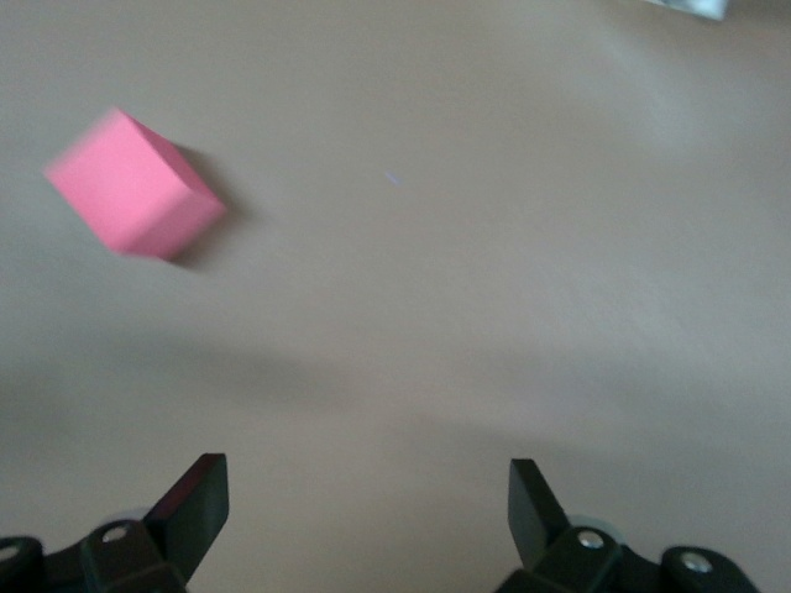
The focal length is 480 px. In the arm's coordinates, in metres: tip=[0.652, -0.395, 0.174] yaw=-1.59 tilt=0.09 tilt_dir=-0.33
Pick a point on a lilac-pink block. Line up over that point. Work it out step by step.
Lilac-pink block: at (121, 176)
Where the gripper would land: (378, 389)
Offset right in the picture ≈ -0.146 m
Offset up in the picture ≈ 0.139 m
Picture right, in the arm's axes = (cos(yaw), sin(yaw)) = (cos(-1.59), sin(-1.59)) = (-0.019, -1.000)
Picture up, in the arm's axes = (-sin(yaw), cos(yaw)) = (1.000, -0.019)
Move = offset right × picture right + offset up × picture up = -0.146 × (-0.019, -1.000) + 0.139 × (1.000, -0.019) = (0.142, 0.143) m
Goal = tip + move = (0.652, -0.395) + (0.142, 0.143) = (0.794, -0.252) m
Length of the move = √(0.142² + 0.143²) = 0.202 m
Lined up to begin with (within 0.02 m)? 0.202 ≥ 0.02, so no
